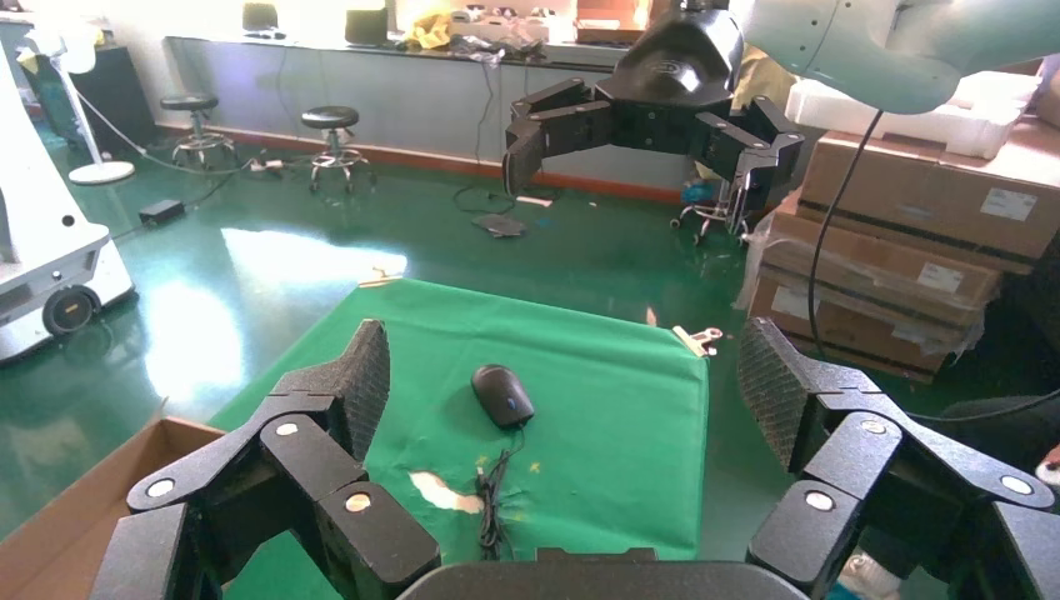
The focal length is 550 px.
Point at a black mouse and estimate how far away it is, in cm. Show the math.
Position in the image: (503, 394)
Edges: (483, 367), (521, 425)
Span in pixels = √((521 − 483)² + (425 − 367)²) = 69 px
Physical span ≈ 9.1 cm
Depth = focal length × physical span / span in pixels = 550 × 9.1 / 69 = 72.5 cm
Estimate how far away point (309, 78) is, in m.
3.58
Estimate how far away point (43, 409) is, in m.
1.75
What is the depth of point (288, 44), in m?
3.44
